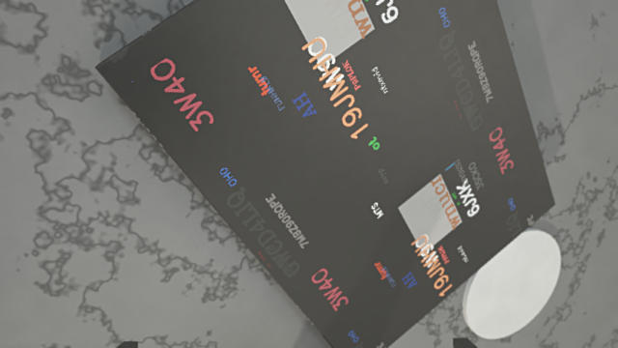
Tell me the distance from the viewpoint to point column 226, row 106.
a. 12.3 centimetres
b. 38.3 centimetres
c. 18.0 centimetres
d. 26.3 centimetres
c
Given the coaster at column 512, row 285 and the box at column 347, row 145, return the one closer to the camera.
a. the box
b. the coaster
a
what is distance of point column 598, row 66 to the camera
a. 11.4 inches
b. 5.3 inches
a
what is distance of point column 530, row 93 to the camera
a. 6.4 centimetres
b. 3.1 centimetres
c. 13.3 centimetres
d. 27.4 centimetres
d
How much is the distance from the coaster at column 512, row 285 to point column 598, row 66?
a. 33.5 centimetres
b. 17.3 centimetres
b
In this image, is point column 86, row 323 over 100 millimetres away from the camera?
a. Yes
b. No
a
